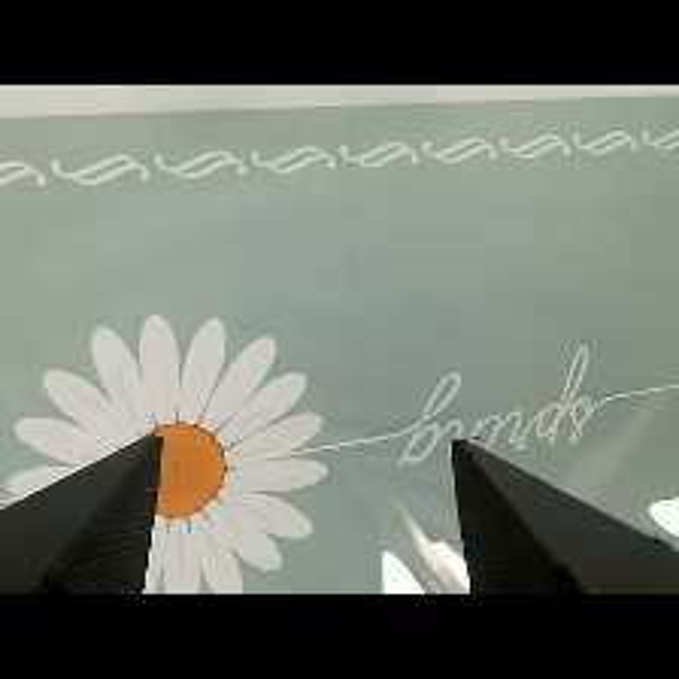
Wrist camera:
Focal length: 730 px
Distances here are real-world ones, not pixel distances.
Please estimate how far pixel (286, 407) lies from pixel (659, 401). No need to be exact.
Approx. 185 mm
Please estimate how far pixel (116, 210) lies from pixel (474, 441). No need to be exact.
Approx. 176 mm
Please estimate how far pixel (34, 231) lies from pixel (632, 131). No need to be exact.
Approx. 249 mm
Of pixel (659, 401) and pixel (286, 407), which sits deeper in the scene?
Pixel (659, 401)
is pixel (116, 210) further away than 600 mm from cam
No
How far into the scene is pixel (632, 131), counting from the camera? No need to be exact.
Approx. 317 mm
